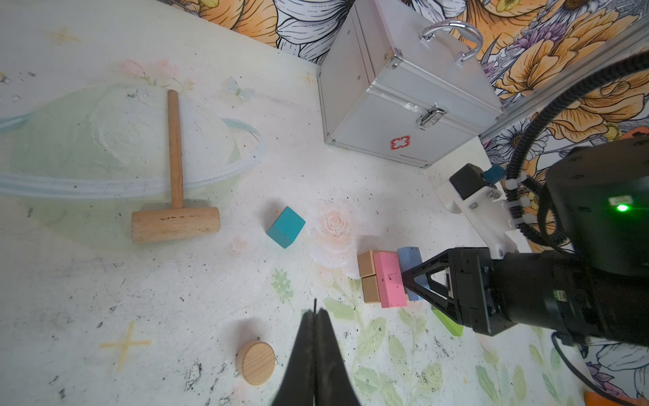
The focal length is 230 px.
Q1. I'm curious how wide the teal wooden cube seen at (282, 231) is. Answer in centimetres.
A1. It measures about 3.9 cm.

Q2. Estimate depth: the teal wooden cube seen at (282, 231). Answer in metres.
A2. About 0.255 m.

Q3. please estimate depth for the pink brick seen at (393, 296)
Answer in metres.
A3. Depth: 0.268 m.

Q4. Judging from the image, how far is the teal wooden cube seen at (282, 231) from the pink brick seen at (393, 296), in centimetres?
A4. My estimate is 14.8 cm.

